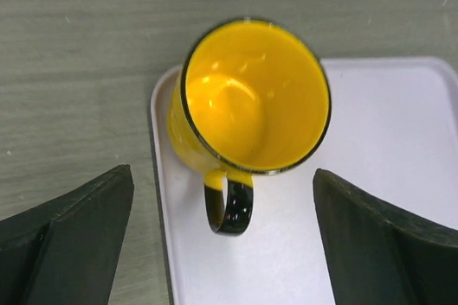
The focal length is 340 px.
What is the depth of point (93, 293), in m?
0.105
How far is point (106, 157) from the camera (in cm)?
23.8
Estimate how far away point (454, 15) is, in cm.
37.9
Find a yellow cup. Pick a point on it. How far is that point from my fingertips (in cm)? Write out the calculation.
Where the fingertips would meet: at (222, 174), depth ~ 14.9 cm
Yellow cup: at (248, 113), depth ~ 25.4 cm
Forward = object depth - fingertip depth = 25.4 - 14.9 = 10.5 cm
Right of the fingertips ~ 1.8 cm
Down from the fingertips ~ -3.4 cm
Straight-line distance = sqrt(forward**2 + right**2 + down**2) = sqrt(10.5**2 + 1.8**2 + (-3.4)**2) = 11.2 cm
